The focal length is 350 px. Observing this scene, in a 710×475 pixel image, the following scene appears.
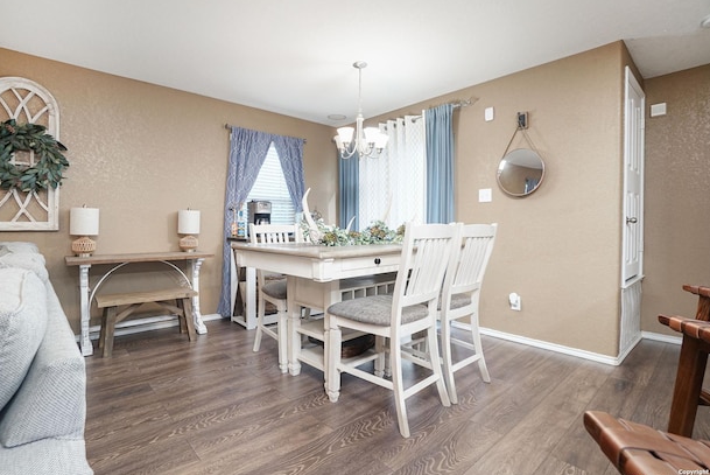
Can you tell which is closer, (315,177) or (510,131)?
(510,131)

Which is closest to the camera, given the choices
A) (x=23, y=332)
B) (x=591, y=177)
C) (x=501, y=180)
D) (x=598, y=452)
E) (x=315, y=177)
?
(x=23, y=332)

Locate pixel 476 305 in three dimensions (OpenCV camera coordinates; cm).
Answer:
(79, 44, 232)

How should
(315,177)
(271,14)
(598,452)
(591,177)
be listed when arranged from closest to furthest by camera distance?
(598,452), (271,14), (591,177), (315,177)

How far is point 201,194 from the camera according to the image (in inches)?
150

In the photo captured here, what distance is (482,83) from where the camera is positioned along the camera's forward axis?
3426mm

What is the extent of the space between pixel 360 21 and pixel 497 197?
193cm

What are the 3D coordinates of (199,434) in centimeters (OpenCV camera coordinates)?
(-76, 96, 174)

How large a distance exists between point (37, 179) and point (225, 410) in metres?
2.51

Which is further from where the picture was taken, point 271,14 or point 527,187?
point 527,187

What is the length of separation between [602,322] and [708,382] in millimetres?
644

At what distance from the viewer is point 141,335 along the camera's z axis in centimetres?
332

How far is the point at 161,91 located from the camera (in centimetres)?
353

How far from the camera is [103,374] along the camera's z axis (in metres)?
2.44

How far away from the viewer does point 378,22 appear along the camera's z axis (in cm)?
244

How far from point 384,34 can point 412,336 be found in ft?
7.63

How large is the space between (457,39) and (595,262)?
79.2 inches

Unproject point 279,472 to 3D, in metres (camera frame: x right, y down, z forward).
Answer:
(-0.32, 0.98, 1.49)

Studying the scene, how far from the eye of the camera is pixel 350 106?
4.21m

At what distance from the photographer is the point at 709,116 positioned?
2.92 m

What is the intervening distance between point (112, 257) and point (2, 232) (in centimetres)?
82

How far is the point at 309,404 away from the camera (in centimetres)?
204
